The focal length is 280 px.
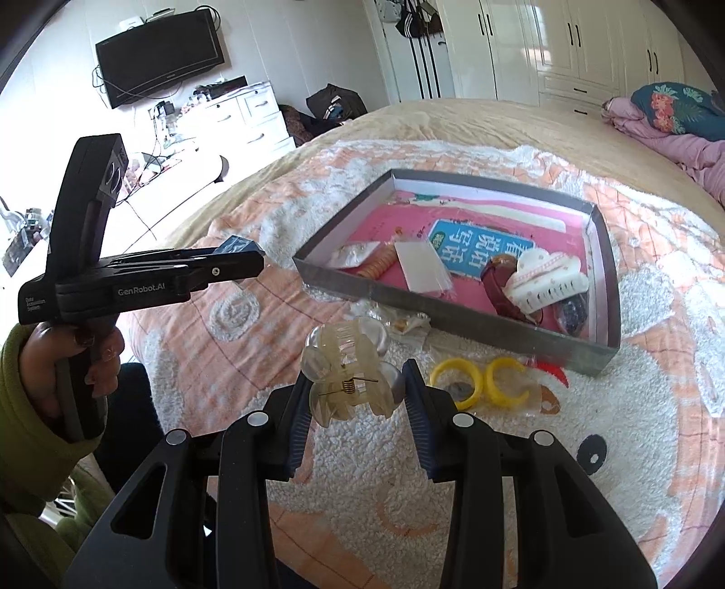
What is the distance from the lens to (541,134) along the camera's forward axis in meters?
0.589

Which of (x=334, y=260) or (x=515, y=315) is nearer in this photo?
(x=515, y=315)

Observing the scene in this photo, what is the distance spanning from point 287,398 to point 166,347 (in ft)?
0.872

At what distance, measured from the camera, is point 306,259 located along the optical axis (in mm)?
290

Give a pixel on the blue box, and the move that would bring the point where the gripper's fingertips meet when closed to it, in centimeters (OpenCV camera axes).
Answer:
[235,245], offset (-9.3, -7.5, 6.0)

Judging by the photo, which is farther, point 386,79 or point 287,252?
point 386,79

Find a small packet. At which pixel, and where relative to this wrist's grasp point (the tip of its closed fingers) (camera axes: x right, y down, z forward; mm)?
(408,323), offset (34, -18, 73)

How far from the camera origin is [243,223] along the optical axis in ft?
1.486

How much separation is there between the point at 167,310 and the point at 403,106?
4.449 feet

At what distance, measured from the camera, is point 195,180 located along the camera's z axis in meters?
1.080

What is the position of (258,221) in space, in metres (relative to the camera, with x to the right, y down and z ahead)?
(-0.173, -0.132, 0.442)

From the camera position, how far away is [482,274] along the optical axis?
0.726 ft

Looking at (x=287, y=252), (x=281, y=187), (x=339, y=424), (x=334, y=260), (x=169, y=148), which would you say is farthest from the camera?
(x=169, y=148)

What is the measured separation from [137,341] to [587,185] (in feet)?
2.263

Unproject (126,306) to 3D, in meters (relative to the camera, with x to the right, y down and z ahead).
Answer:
(-0.118, 0.004, 0.104)

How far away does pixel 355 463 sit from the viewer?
6.21 inches

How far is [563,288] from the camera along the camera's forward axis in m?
0.166

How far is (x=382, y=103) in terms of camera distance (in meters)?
2.736

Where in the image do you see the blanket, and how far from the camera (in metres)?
(363, 476), 0.150 metres

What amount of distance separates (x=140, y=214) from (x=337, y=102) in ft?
5.705
